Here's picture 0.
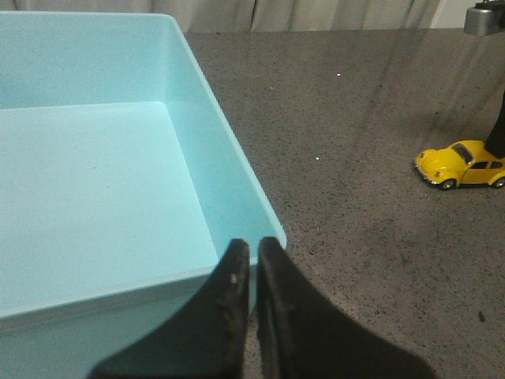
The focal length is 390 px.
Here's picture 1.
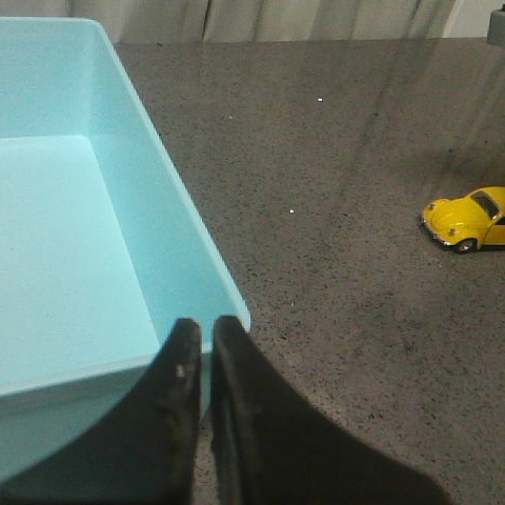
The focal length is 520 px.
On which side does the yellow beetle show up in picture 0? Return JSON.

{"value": "right"}

